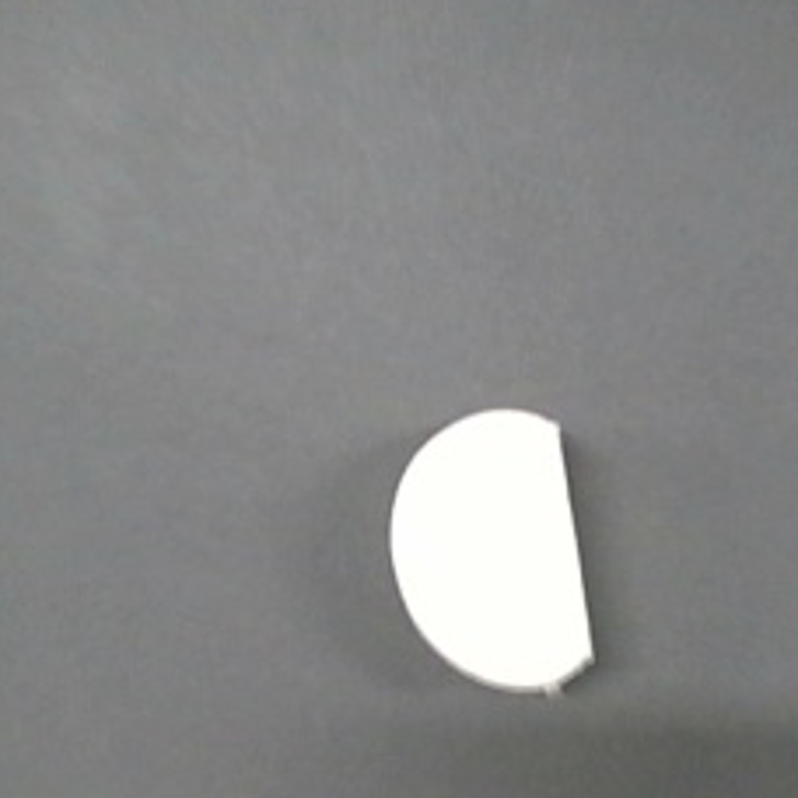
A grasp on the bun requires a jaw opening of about 4.7 cm.
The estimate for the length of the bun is 6.5 cm.
